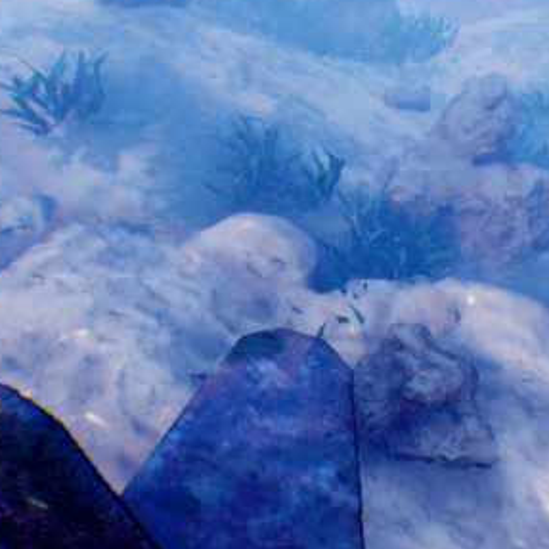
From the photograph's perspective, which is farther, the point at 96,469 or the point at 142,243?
the point at 142,243

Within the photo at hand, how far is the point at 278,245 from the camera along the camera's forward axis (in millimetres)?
8453

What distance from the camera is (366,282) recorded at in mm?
8228

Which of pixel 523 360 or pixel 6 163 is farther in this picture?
pixel 6 163

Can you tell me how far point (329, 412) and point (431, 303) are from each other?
368cm

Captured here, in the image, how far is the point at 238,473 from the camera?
12.9 feet

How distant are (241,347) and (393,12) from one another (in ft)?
54.0

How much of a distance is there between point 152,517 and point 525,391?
4280 millimetres

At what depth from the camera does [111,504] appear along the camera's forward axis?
265 cm

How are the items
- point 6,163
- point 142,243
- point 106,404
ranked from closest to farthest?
point 106,404 < point 142,243 < point 6,163

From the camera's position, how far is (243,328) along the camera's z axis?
301 inches

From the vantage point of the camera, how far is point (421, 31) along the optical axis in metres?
16.2

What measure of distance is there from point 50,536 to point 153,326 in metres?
4.37

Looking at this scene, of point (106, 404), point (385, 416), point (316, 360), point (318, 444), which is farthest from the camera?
point (106, 404)

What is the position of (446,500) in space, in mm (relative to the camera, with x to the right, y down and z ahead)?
(1589, 2067, 5398)

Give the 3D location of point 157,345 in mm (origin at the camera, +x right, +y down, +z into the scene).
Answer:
(-1188, 763, 6811)

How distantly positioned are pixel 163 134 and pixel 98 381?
5370 mm

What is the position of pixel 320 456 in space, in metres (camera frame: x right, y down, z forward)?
(0.33, 1.23, 4.13)

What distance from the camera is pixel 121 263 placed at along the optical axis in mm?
8254

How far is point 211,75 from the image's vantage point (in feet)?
38.8

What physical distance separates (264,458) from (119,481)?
2.06 meters

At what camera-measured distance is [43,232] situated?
30.3ft

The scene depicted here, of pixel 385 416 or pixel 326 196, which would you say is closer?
pixel 385 416
